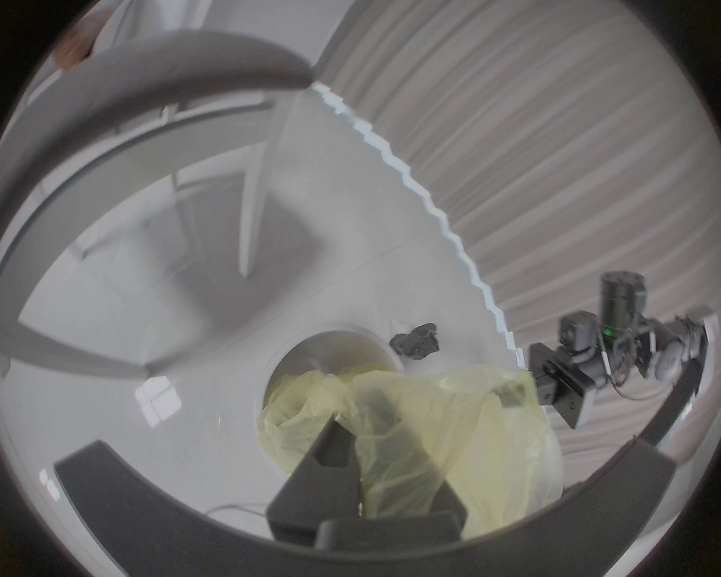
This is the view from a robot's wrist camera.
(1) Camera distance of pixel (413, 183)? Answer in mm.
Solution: About 1169 mm
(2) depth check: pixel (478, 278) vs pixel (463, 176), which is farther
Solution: Pixel (478, 278)
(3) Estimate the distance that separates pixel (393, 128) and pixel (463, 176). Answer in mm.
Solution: About 579 mm
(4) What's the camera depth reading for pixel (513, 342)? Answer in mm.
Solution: About 1118 mm
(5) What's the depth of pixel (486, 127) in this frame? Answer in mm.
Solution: About 744 mm
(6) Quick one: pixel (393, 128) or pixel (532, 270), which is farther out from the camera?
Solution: Pixel (393, 128)
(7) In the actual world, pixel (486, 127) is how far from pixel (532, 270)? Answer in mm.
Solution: About 857 mm
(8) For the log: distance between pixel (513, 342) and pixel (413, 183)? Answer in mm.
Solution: About 1289 mm
